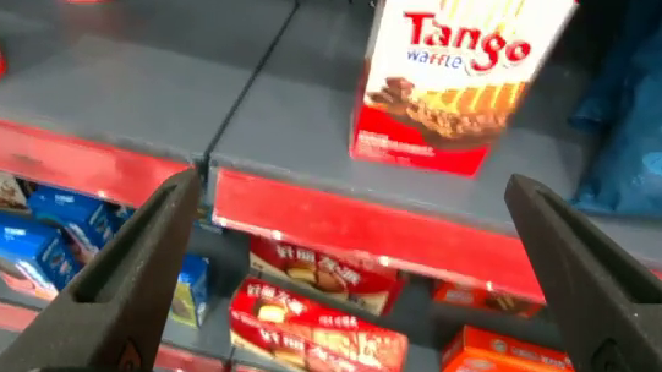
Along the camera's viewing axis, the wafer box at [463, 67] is 25.4 cm out.
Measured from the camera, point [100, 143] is 29.9 cm away.
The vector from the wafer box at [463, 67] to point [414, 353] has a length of 51.6 cm.
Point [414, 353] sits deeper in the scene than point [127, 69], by 28.1 cm.
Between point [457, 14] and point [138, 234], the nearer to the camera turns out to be point [138, 234].
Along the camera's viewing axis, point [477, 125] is 28.3 cm out.
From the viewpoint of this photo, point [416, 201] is 29.5 cm away.
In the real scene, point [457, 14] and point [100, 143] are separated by 26.2 cm, point to point.
